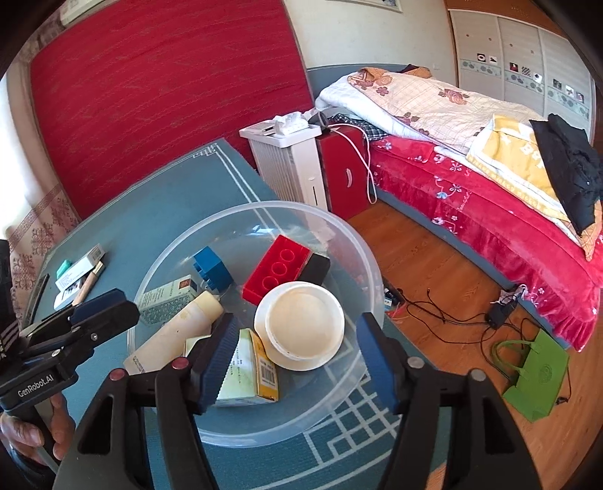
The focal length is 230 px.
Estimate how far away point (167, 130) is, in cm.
101.6
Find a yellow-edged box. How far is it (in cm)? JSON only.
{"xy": [249, 368], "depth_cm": 12.2}
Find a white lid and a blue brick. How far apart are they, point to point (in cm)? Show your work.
White lid: at (300, 324), depth ~ 14.7 cm
Blue brick: at (213, 266), depth ~ 19.6 cm
Offset across the image ~ 8.4 cm
Depth offset = 19.6 - 14.7 = 4.9 cm
Distance = sqrt(offset across the image**2 + depth offset**2) = sqrt(8.4**2 + 4.9**2) = 9.7 cm
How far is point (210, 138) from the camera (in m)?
1.174
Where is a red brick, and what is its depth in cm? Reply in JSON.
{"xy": [277, 266], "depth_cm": 18.7}
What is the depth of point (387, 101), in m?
1.057
